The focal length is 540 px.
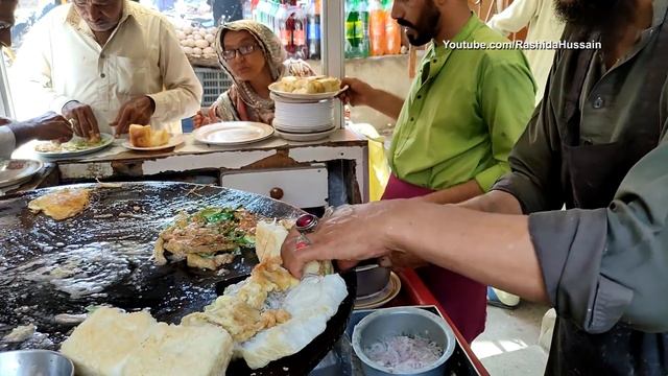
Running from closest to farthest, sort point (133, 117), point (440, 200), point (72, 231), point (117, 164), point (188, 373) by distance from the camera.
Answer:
point (188, 373), point (72, 231), point (440, 200), point (117, 164), point (133, 117)

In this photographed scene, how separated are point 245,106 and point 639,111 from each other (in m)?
2.56

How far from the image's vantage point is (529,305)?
3.73 m

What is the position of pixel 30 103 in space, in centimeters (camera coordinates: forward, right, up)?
(354, -199, 55)

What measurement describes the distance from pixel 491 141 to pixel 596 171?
85 cm

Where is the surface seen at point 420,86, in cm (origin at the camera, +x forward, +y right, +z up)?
(231, 37, 43)

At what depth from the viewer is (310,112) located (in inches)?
102

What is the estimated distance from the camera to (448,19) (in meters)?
2.20

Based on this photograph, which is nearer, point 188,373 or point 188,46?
point 188,373

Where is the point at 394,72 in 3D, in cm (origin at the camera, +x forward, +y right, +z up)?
(617, 69, 132)

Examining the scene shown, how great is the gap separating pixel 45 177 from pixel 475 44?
6.04 feet

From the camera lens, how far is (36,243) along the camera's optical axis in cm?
155

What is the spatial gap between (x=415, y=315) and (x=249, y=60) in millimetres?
2301

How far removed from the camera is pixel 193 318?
113cm

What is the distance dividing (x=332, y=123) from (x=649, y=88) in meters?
1.70

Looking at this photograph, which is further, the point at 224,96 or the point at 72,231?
the point at 224,96

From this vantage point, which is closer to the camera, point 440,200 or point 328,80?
point 440,200

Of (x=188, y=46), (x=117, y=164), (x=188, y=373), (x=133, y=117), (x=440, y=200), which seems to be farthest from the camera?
(x=188, y=46)

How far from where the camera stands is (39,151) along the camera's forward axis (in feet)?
7.91

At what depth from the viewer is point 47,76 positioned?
3.28 m

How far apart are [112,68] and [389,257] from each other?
2367 millimetres

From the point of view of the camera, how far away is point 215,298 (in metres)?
1.29

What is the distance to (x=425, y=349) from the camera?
1383 millimetres
